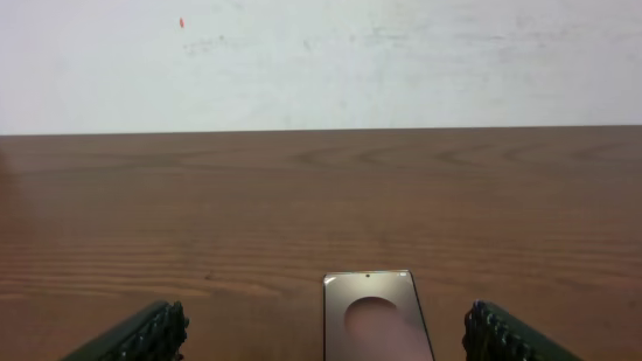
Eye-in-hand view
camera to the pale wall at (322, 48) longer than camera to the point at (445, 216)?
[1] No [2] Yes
2
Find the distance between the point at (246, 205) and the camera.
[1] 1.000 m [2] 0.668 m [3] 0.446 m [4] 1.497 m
3
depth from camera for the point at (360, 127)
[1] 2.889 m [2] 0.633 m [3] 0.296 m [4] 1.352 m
2
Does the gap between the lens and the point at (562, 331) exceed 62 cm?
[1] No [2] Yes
1
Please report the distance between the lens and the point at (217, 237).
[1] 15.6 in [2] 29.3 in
1
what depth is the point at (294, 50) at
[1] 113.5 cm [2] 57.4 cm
2
